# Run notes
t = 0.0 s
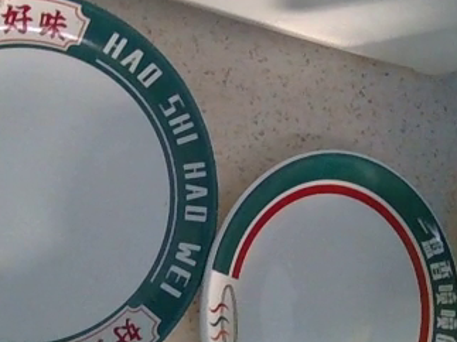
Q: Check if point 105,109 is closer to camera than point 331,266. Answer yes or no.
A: Yes
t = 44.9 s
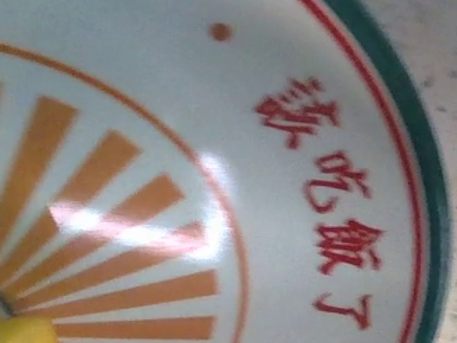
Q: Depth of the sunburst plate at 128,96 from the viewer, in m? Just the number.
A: 0.098
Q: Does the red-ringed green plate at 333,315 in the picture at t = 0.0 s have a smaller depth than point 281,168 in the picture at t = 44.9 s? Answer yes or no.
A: No
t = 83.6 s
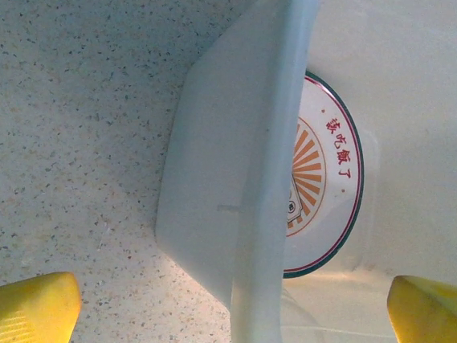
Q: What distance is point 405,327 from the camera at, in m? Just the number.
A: 0.084
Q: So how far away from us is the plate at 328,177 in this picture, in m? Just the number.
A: 0.312
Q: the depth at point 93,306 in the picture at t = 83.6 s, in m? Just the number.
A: 0.234
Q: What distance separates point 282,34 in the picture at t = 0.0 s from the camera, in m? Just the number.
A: 0.337
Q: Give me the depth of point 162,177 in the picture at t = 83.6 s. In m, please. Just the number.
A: 0.263
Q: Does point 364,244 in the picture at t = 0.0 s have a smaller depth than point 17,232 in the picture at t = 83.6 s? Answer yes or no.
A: No
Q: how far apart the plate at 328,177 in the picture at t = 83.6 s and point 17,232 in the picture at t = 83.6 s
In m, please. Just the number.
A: 0.268
